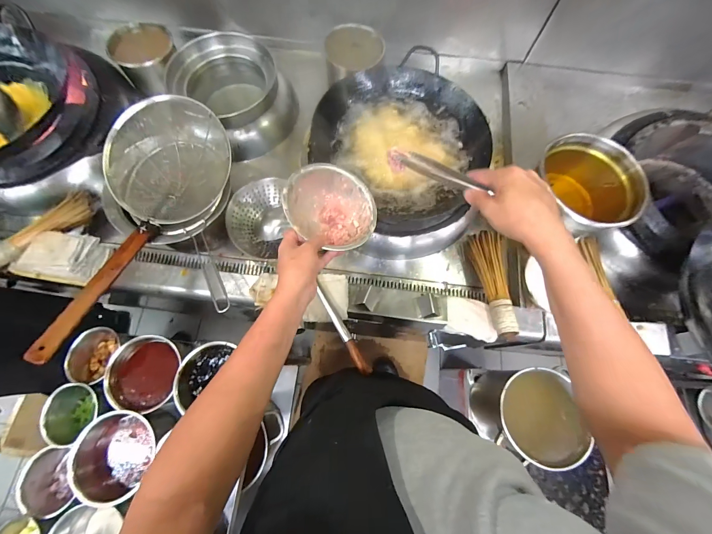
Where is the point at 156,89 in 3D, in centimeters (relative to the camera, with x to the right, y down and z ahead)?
(-62.6, -55.6, 94.8)

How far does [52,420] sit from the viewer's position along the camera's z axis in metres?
0.628

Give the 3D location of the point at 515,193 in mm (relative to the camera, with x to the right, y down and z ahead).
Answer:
(188, -87, 356)

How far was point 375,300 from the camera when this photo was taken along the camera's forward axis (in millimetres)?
757

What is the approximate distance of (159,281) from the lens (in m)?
0.779

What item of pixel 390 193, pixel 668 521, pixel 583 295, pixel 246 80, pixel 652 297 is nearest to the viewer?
pixel 668 521

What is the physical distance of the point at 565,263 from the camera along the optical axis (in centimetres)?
33.1

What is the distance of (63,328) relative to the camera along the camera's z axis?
556 millimetres

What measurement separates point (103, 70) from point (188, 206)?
0.538 metres

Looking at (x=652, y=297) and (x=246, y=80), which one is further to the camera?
(x=246, y=80)

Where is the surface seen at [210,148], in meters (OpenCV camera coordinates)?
(-0.360, -0.293, 0.746)

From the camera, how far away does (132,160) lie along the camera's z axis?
2.348 ft

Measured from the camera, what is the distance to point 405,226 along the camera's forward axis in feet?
2.535

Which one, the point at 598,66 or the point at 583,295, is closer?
the point at 583,295

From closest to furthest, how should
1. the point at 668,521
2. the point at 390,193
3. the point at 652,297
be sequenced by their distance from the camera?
the point at 668,521
the point at 390,193
the point at 652,297

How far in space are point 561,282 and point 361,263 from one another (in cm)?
83.5

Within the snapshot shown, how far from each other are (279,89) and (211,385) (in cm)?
88.3

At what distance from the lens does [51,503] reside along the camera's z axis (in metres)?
0.605

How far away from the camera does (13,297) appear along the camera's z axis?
847 mm

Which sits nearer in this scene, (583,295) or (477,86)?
(583,295)

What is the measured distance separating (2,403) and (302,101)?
70.24 inches

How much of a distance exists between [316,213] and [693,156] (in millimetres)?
1118

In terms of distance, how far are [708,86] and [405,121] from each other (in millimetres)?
1125
